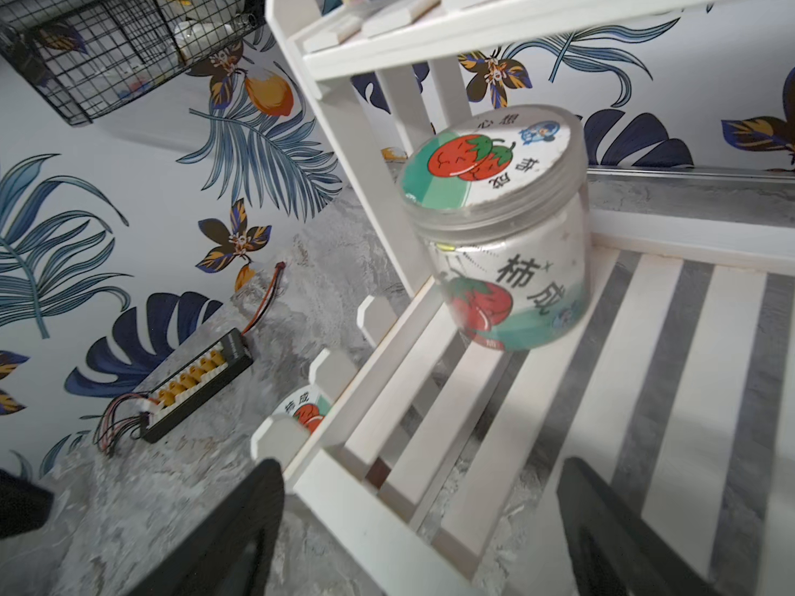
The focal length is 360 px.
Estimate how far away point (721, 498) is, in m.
0.12
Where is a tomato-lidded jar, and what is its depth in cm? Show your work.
Location: (493, 182)
Edge pixels: (426, 244), (586, 216)
Span in the image = √((586 - 426)² + (244 - 216)²) = 162 px
Actual span ≈ 6.9 cm
Distance from the camera = focal length · actual span / span in the image = 360 · 6.9 / 162 = 15.3 cm
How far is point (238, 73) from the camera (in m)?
0.58
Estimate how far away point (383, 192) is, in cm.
18.6
